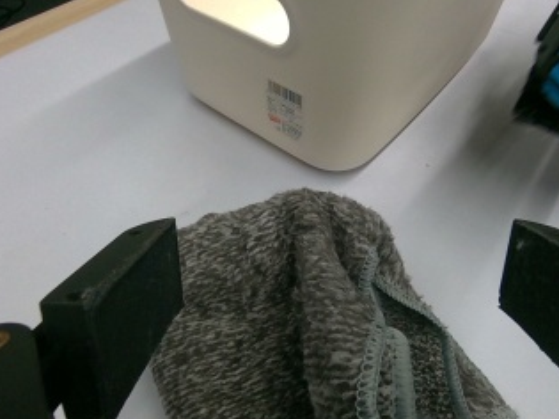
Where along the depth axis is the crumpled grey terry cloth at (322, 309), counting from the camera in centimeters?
11.9
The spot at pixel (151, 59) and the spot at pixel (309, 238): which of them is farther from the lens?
spot at pixel (151, 59)
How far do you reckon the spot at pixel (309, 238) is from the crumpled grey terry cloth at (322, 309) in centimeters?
3.7
